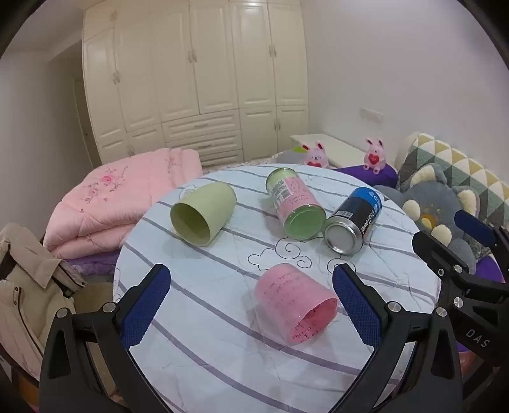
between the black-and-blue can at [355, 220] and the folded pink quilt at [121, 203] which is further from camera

folded pink quilt

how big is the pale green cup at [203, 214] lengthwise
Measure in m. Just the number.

0.119

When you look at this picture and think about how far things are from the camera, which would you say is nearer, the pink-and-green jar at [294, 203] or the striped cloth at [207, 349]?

striped cloth

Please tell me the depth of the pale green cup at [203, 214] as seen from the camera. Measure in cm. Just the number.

26.4

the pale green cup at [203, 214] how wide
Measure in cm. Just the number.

7.7

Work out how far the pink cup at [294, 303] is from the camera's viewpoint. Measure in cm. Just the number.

15.2

